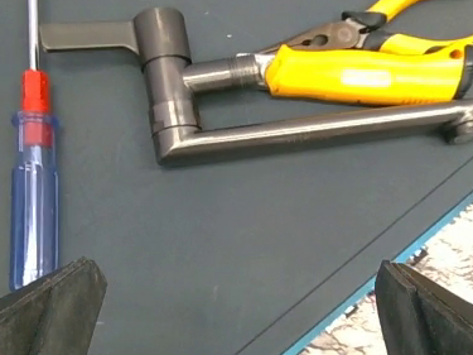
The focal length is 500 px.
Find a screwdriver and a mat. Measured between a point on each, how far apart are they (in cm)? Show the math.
Screwdriver: pixel (33, 200), depth ≈ 25.2 cm
Mat: pixel (231, 217), depth ≈ 28.0 cm
Difference across the image ≈ 10.1 cm
Depth difference = 28.0 − 25.2 = 2.8 cm
Distance = √(difference across the image² + depth difference²) = √(10.1² + 2.8²) = 10.5 cm
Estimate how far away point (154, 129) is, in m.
0.26
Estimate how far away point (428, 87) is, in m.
0.29
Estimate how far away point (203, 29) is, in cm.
30.0
